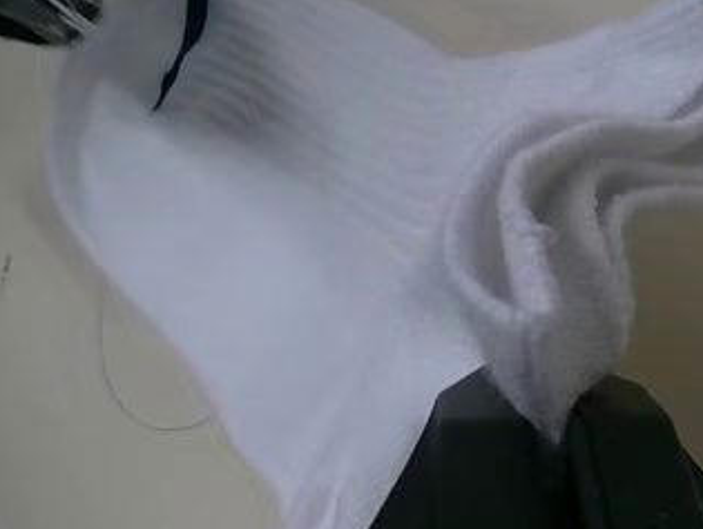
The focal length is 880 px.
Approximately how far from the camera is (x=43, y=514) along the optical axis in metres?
0.19

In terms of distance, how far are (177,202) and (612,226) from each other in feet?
0.44

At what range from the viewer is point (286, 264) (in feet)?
0.56

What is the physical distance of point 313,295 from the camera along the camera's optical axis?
0.16 m

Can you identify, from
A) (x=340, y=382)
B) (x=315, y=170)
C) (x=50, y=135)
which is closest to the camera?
(x=340, y=382)

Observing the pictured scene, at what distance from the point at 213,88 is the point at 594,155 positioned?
136 mm

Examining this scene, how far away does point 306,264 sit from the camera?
0.551ft

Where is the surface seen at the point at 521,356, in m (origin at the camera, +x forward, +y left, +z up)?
(0.076, -0.015, -0.008)

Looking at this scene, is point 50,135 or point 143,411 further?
point 50,135

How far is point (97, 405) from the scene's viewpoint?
20.0 centimetres

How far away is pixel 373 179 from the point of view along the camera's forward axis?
0.17m

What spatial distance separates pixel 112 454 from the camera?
0.19 m

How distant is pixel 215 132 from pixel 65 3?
0.05 metres

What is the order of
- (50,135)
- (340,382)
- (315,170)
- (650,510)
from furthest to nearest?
(50,135)
(315,170)
(340,382)
(650,510)

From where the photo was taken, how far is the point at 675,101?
95 mm

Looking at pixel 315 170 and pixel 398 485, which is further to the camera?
pixel 315 170

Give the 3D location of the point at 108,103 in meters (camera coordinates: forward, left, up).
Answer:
(0.229, 0.060, 0.040)

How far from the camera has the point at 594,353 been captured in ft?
0.26

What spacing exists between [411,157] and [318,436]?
0.175 feet

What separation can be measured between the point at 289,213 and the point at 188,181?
0.04 m

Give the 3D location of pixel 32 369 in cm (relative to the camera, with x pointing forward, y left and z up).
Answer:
(22.0, 7.6, -2.6)

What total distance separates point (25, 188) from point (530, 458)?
0.22 m

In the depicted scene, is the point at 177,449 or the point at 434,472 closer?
the point at 434,472
